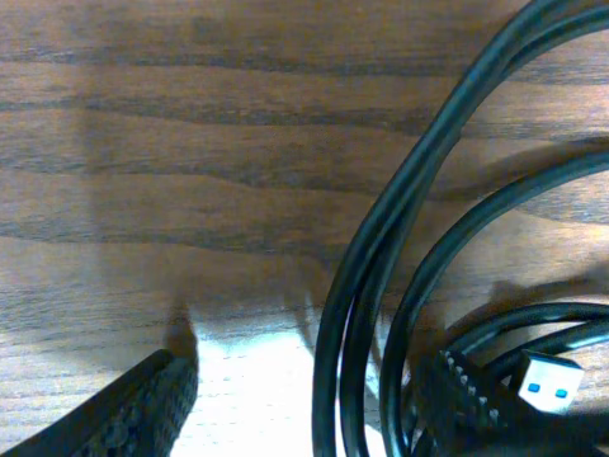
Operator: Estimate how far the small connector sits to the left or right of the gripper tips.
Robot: Right: 5.6 cm.
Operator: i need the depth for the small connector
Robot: 9.5 cm.
